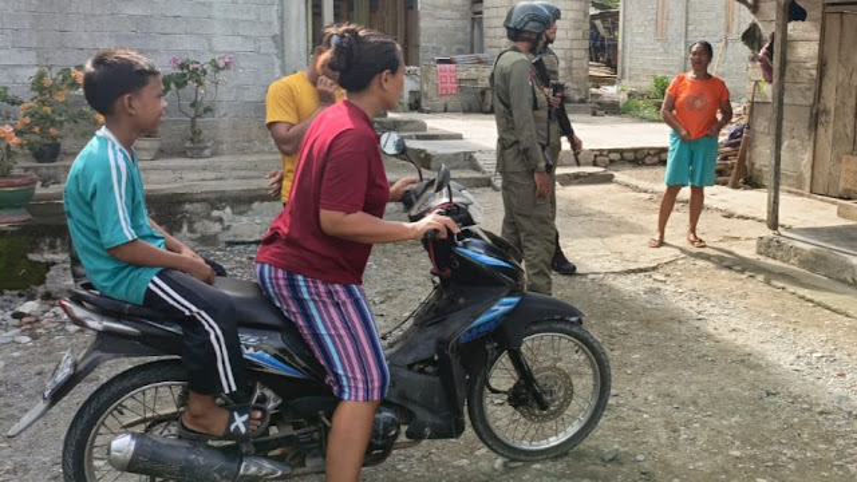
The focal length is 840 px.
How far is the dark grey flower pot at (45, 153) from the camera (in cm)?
814.8
